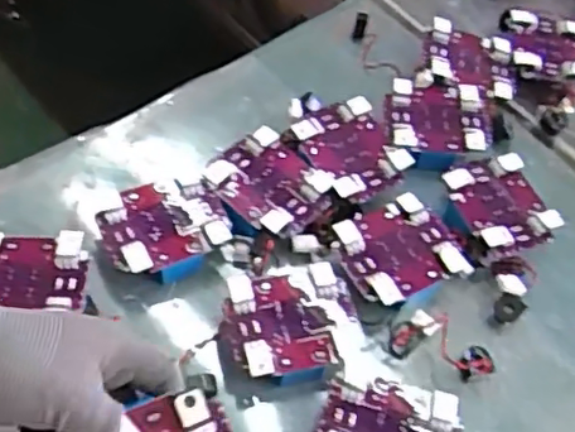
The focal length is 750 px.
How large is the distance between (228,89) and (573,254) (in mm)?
364

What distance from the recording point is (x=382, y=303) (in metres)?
0.61

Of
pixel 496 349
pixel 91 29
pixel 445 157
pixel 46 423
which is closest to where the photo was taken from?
pixel 46 423

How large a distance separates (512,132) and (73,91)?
135.8cm

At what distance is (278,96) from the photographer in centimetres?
75.1

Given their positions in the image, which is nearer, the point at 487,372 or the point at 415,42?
the point at 487,372

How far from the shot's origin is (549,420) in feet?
1.91

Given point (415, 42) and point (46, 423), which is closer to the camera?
point (46, 423)

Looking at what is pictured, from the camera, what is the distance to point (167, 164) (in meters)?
0.66

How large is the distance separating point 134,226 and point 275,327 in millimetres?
142

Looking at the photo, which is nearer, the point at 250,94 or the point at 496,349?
the point at 496,349

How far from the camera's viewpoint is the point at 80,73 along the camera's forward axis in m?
1.85

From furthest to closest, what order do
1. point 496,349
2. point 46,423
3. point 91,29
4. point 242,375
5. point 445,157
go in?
point 91,29 → point 445,157 → point 496,349 → point 242,375 → point 46,423

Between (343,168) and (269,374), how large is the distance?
207 mm

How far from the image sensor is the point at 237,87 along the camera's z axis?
75.6cm

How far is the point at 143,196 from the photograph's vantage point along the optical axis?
0.63 meters

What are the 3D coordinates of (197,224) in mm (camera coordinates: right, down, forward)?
(-74, 7, 615)

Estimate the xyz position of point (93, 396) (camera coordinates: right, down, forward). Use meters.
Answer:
(-0.093, 0.087, 0.362)

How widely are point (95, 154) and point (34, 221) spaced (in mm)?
88

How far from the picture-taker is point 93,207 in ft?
2.07

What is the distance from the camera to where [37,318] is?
0.38m

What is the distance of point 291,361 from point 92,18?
4.860 feet

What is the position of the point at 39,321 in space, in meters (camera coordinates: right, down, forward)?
(-0.124, 0.053, 0.375)
